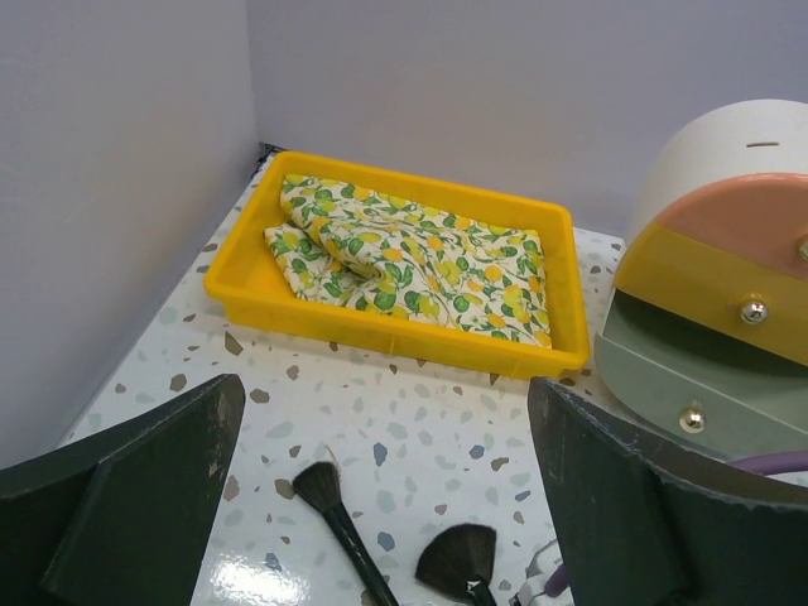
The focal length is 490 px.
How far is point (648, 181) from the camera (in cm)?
51.2
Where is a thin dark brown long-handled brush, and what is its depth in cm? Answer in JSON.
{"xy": [456, 564], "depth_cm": 37.5}
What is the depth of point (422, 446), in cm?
44.6
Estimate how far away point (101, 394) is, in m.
0.434
